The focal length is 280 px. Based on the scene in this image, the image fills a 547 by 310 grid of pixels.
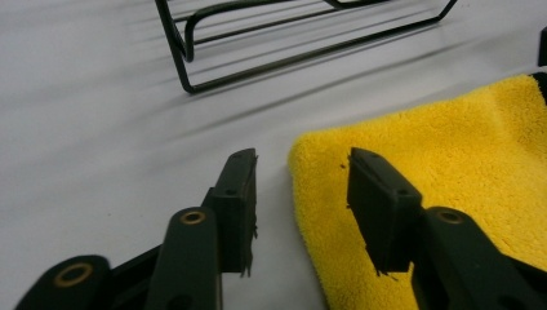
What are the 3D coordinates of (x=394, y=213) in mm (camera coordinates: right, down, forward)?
(31, 15, 72)

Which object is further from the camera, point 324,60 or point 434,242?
point 324,60

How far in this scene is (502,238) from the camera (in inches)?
4.63

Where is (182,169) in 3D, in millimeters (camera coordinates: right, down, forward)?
(-44, 7, 135)

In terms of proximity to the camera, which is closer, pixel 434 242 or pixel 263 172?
pixel 434 242

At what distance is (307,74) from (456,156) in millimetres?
94

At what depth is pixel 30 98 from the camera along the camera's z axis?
144 mm

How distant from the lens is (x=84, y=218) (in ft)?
0.39

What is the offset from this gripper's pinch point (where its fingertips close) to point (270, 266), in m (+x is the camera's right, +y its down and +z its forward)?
(-0.011, 0.040, 0.005)

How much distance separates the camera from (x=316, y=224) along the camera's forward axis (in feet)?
0.34

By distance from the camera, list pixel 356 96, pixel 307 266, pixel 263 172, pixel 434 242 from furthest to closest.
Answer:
pixel 356 96, pixel 263 172, pixel 307 266, pixel 434 242

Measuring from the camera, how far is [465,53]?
19.9 centimetres

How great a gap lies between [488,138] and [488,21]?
5.12 inches

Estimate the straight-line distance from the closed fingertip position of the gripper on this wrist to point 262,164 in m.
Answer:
0.03

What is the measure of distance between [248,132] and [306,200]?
56 millimetres

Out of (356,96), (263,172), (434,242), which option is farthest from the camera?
(356,96)

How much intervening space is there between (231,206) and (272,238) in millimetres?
58

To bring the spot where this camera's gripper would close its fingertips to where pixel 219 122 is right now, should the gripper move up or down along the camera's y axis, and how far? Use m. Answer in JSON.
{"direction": "up", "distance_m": 0.025}

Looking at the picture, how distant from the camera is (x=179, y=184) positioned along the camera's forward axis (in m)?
0.13

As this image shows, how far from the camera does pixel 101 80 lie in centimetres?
15.4

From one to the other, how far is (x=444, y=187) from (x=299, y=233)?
0.07 meters

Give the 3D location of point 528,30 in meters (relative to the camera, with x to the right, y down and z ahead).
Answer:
(0.201, -0.099, 0.221)

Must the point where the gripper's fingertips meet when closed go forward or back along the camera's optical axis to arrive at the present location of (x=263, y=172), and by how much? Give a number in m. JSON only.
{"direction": "forward", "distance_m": 0.025}

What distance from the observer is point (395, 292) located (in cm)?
9.4

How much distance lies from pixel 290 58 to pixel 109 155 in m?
0.12

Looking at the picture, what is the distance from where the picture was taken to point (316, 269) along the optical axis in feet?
0.37

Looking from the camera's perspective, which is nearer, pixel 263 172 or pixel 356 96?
pixel 263 172
